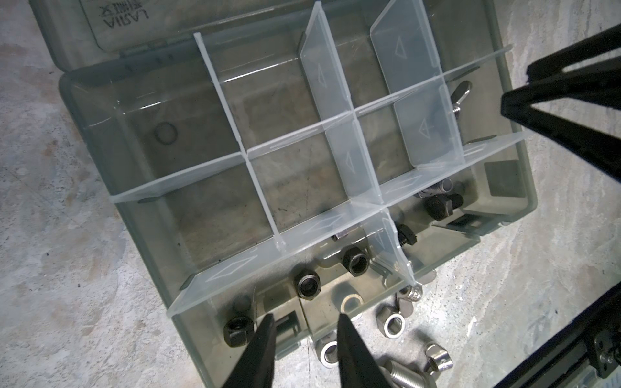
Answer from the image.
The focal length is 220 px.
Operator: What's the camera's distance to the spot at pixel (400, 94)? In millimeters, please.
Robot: Approx. 148mm
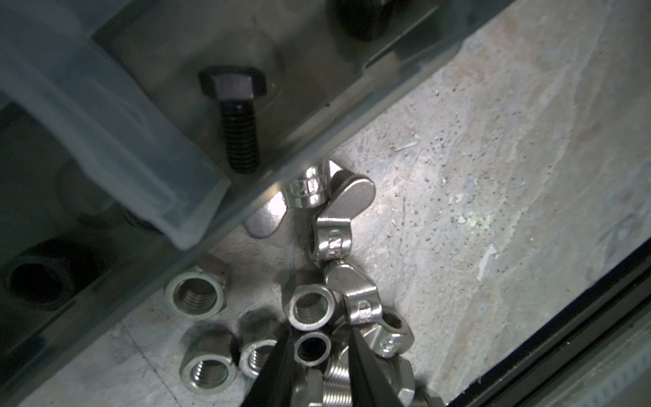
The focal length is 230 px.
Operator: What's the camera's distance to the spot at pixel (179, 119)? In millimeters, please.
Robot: Approx. 85mm
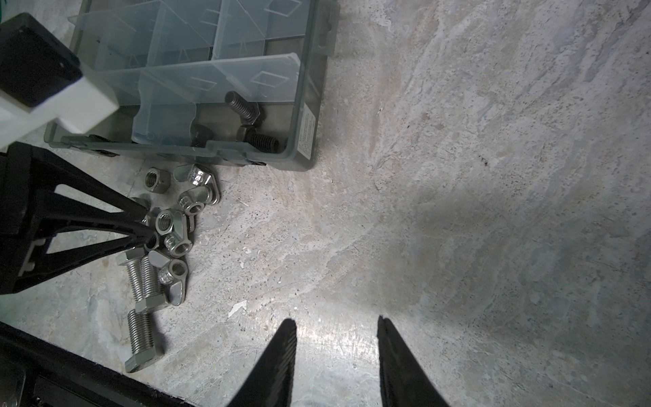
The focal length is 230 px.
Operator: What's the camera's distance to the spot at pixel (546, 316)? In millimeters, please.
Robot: Approx. 143mm
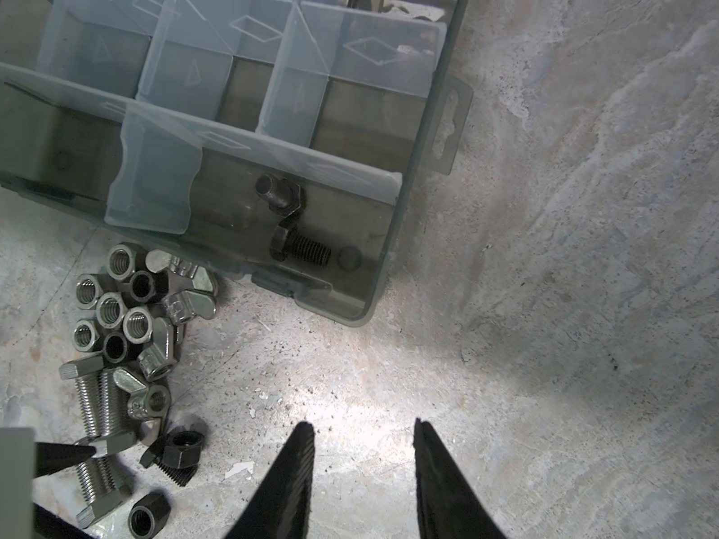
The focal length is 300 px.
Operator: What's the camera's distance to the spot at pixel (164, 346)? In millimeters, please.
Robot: Approx. 198mm
